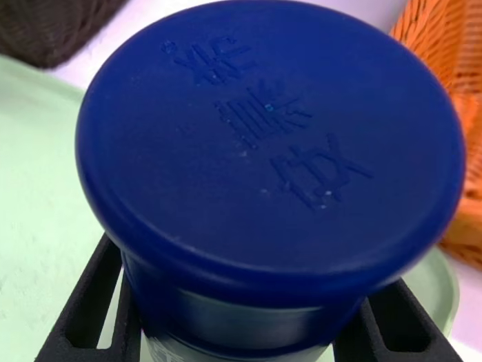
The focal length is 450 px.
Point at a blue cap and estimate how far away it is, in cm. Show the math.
Location: (271, 149)
Edge pixels: (76, 130), (463, 175)
Size in pixels = √((463 − 76)² + (175 − 130)²) = 390 px
True size ≈ 5.5 cm
Distance from the camera = focal length × true size ÷ size in pixels = 450 × 5.5 ÷ 390 = 6.3 cm
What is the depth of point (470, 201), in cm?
17.4
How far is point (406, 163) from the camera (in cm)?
6.0
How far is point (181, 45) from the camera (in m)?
0.073
